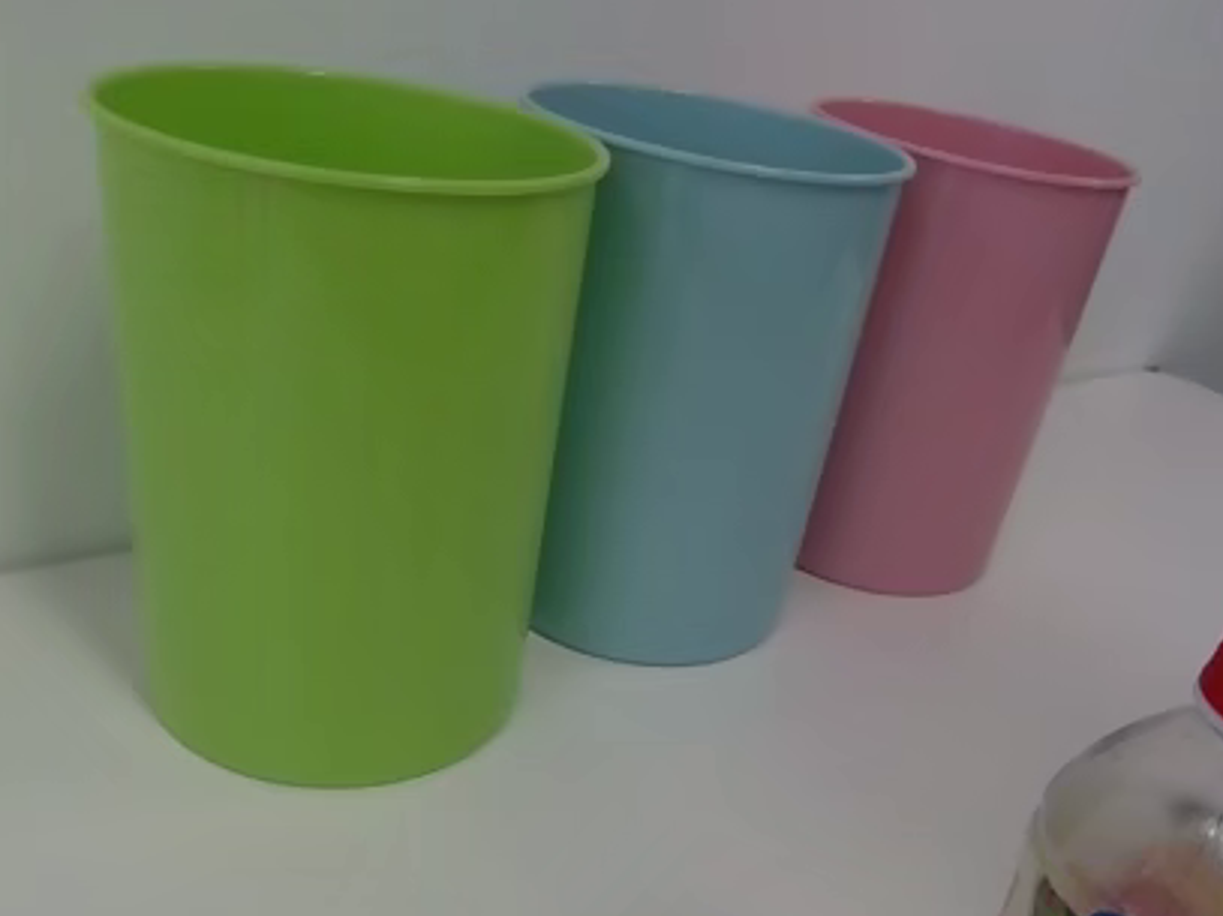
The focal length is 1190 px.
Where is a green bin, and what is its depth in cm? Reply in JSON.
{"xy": [344, 373], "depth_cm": 35.3}
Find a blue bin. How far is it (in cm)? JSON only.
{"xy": [722, 301], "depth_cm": 44.7}
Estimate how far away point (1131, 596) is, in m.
0.682
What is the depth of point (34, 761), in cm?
43.0
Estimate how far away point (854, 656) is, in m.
0.578
